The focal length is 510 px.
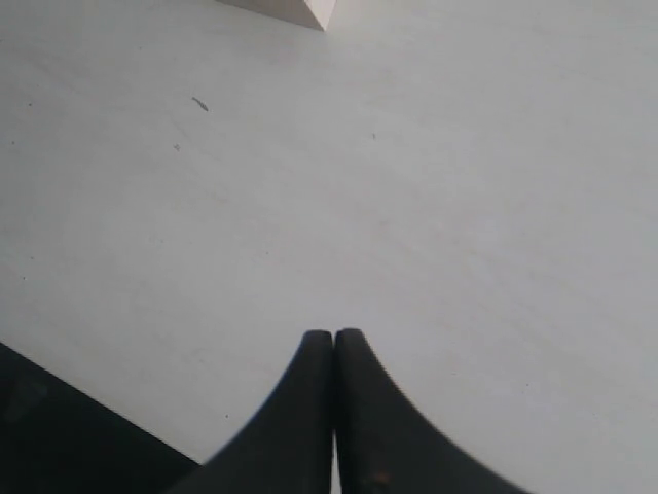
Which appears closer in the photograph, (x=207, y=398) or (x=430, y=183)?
(x=430, y=183)

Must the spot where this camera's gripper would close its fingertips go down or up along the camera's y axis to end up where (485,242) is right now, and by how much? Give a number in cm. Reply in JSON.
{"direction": "up", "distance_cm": 2.5}

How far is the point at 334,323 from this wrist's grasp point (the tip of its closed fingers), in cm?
20.0

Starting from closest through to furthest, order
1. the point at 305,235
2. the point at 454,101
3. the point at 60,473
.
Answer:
1. the point at 454,101
2. the point at 305,235
3. the point at 60,473

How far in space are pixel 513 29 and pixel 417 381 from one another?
0.211 m

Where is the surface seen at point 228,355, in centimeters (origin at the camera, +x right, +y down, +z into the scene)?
(-6.5, 8.5, 33.6)

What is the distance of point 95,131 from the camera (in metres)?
0.354

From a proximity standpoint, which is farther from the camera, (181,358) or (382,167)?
(181,358)

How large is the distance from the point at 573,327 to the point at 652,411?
0.059 m

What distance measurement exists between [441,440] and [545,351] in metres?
0.245

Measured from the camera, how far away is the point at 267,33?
32.1 centimetres

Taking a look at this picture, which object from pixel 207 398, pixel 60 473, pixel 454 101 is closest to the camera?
pixel 454 101

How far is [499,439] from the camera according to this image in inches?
11.71

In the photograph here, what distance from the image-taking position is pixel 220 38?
0.329 metres

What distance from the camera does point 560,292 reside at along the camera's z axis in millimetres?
286

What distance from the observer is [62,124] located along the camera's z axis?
359 millimetres

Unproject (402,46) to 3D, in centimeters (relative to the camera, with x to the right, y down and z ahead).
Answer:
(4.5, -10.7, 30.2)

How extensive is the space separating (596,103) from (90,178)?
32.2cm

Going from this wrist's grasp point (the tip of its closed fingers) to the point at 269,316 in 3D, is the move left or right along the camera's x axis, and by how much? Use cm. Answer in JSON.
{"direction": "left", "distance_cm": 3.8}

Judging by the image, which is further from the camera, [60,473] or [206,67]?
[60,473]

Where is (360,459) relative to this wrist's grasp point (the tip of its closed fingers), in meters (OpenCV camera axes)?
(0.003, -0.003, -0.052)

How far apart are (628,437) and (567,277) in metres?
0.094

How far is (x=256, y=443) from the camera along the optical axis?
0.073m

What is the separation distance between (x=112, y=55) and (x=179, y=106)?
6.2 centimetres

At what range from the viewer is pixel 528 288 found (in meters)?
0.290

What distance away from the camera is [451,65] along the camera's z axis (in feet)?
0.970

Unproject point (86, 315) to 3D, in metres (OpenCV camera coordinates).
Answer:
(-0.169, 0.062, 0.360)
